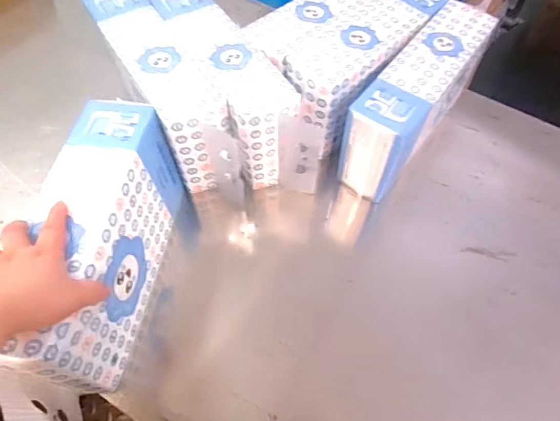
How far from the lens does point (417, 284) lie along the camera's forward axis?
1.990 ft

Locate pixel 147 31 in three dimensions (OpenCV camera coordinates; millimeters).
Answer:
(-193, -262, 576)

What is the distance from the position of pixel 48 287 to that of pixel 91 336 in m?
0.093

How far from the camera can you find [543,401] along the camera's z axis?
45.4cm

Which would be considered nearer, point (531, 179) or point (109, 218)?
point (109, 218)

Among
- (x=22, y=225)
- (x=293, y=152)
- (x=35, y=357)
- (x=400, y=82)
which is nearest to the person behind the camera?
(x=35, y=357)

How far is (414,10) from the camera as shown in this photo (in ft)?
2.005

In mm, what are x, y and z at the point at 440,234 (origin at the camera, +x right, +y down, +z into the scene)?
(260, 38, 585)

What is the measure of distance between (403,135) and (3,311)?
453 mm

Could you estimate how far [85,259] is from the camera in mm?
381

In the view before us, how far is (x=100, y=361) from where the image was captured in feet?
1.344

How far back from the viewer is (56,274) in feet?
1.109

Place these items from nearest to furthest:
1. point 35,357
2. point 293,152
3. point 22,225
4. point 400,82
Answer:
1. point 35,357
2. point 22,225
3. point 400,82
4. point 293,152

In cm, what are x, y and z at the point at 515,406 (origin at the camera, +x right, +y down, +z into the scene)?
(30.5, 25.3, 45.1)

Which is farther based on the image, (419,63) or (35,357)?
(419,63)

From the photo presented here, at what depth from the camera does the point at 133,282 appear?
46.3 centimetres

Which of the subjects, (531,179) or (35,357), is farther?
(531,179)

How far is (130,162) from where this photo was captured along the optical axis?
447 mm

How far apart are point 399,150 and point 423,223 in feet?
0.548

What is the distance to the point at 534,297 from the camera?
52.3 cm

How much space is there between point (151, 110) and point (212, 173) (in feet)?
0.421

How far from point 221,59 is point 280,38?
9.7 cm

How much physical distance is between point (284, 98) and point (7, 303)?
0.368 meters
